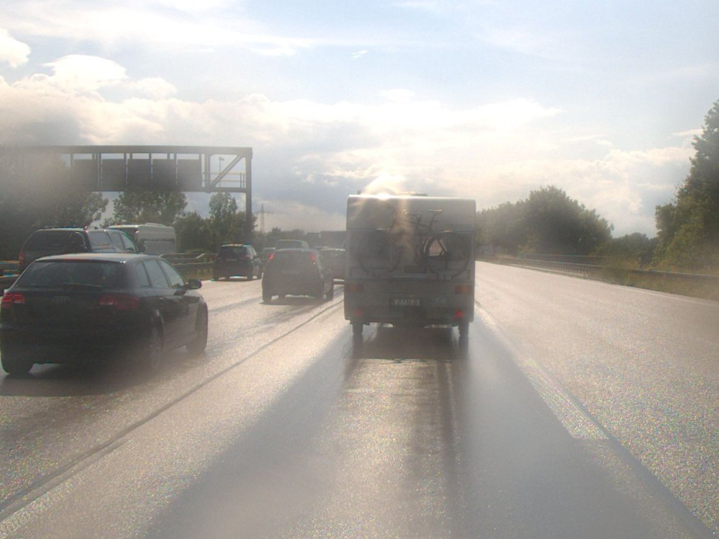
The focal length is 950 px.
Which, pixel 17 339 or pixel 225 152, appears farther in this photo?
pixel 225 152

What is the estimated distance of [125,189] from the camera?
2583 inches

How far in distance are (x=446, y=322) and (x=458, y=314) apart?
0.68 metres

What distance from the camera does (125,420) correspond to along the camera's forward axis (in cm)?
872

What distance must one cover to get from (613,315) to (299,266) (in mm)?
8750

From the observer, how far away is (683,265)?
45304 millimetres

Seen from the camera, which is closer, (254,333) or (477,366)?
(477,366)

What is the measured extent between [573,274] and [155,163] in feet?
97.3

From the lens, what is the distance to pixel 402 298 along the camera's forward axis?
50.5 ft

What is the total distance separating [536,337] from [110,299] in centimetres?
838

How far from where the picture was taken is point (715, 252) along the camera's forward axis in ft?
144

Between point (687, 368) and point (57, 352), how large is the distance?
25.4ft

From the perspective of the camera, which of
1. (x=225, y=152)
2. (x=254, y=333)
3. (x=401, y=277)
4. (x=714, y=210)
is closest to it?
(x=401, y=277)

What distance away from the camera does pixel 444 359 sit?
13.2 meters

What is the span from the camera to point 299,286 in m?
26.4

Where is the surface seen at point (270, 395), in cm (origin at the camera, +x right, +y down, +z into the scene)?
(-91, 123, 995)

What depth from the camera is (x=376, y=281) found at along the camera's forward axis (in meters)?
15.4

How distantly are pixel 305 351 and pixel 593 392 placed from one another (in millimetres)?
5333

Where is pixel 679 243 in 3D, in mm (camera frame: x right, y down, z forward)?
(18867, -1437, 54900)

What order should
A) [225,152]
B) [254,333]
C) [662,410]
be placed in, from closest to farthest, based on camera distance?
1. [662,410]
2. [254,333]
3. [225,152]

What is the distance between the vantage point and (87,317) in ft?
35.0

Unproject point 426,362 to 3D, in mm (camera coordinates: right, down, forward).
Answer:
(1101, 1443, 15589)

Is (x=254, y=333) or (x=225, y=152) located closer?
(x=254, y=333)
